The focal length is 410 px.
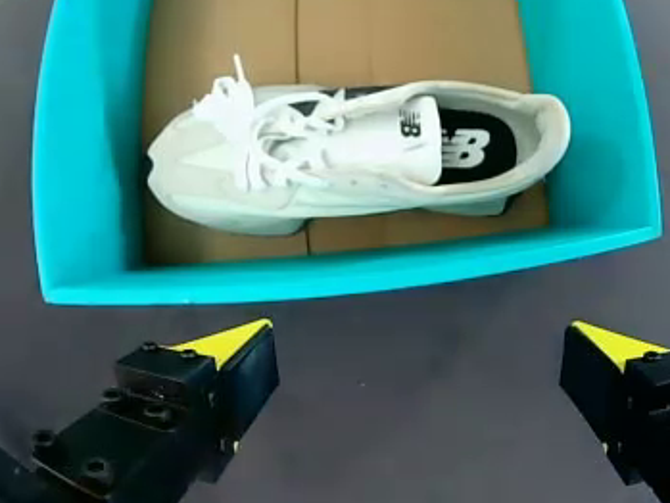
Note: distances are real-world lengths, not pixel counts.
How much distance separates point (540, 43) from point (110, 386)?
0.515m

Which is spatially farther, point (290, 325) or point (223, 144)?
point (290, 325)

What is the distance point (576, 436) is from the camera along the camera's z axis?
1.124 feet

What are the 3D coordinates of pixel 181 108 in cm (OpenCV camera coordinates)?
(-13.7, -11.5, 31.5)

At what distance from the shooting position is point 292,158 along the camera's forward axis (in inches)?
9.15

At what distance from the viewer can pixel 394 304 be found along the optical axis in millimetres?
331

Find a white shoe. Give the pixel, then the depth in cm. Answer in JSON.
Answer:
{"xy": [358, 152], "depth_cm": 22.3}

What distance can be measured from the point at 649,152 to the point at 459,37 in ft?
0.651

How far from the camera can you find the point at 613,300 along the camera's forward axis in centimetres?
33.0

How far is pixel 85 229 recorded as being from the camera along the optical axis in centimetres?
23.2

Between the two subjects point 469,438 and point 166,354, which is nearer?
point 166,354

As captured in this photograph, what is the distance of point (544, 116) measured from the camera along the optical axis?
0.671ft

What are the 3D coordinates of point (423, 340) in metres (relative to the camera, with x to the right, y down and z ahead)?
(0.072, 0.077, 0.334)

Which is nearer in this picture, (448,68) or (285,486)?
(448,68)

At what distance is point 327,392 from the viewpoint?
339 millimetres

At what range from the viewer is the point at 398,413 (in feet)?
1.117

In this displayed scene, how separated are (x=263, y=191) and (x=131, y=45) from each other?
0.623 ft
